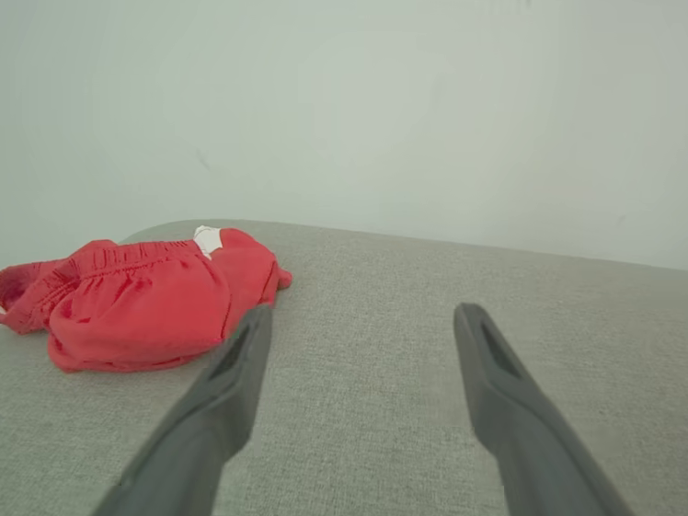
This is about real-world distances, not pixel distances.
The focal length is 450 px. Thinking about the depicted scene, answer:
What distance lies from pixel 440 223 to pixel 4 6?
658 mm

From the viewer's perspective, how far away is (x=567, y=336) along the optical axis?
0.303 m

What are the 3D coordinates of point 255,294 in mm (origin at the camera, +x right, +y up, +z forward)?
(-59, -25, 299)

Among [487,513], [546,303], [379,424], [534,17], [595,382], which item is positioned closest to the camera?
[487,513]

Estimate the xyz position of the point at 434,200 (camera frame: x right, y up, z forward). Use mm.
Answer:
(125, 78, 620)

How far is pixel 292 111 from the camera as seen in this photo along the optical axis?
60.8cm

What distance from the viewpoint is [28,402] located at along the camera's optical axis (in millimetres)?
254

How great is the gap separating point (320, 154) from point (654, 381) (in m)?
0.476

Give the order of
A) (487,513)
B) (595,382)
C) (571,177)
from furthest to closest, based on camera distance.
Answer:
(571,177) → (595,382) → (487,513)

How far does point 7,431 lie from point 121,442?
0.225 feet

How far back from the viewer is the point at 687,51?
505 millimetres

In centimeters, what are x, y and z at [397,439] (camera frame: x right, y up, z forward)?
(2.9, -9.5, 22.5)

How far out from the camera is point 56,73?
25.39 inches

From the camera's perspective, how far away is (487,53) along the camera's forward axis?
54.4cm

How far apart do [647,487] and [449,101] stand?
1.578ft

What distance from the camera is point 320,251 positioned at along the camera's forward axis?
42.8 centimetres

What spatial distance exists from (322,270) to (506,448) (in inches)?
12.48

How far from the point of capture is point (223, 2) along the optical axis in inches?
22.55

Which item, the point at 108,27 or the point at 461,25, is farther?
the point at 108,27

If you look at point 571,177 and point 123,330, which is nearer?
point 123,330

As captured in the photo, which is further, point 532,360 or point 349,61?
point 349,61

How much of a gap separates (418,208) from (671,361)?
0.391m

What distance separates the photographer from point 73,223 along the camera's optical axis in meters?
0.738
